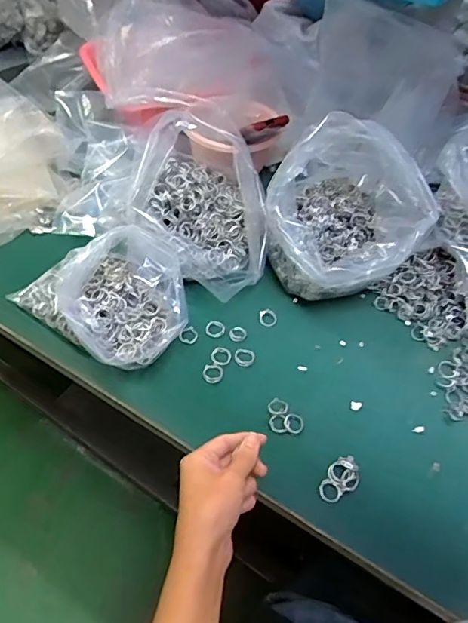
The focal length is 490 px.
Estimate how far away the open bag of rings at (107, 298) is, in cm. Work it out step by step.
Opposite edges: (7, 298), (186, 323)
Real size ≈ 20.4 cm
Size in pixels = √((186 - 7)² + (323 - 298)²) = 181 px
Depth = focal length × real size / size in pixels = 490 × 20.4 / 181 = 55.2 cm
